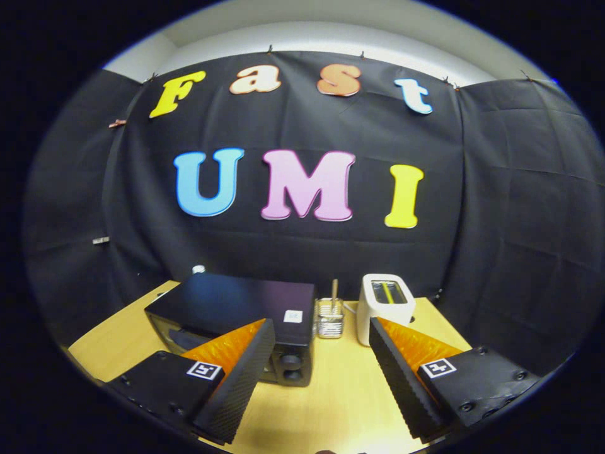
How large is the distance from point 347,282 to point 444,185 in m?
0.708

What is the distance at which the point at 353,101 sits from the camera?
28.45 inches

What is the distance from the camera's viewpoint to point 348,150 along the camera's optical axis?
782 millimetres

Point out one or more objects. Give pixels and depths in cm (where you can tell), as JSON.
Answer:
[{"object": "pale wooden table", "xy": [350, 391]}, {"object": "black box-shaped toaster oven", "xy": [230, 315], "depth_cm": 30.2}, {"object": "white pop-up toaster", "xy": [385, 306], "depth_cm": 38.7}, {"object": "small clear holder", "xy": [329, 318]}]

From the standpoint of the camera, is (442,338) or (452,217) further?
(452,217)

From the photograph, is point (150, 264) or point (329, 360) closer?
point (329, 360)

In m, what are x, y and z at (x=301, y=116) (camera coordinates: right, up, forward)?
(-0.017, 0.530, 0.755)

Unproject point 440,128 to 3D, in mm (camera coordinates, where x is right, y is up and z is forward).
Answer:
(646, 566, 727)

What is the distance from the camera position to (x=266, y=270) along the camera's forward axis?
863 mm

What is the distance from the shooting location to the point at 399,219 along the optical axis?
0.823m

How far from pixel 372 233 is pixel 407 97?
2.498 feet

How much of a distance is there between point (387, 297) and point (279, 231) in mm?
533

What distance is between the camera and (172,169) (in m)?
0.782

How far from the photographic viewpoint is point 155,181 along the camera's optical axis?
30.65 inches

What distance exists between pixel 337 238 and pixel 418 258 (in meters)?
0.417

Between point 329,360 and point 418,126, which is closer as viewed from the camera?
point 329,360

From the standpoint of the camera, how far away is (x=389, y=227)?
0.835 meters

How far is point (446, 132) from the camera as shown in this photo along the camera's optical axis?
0.730 metres
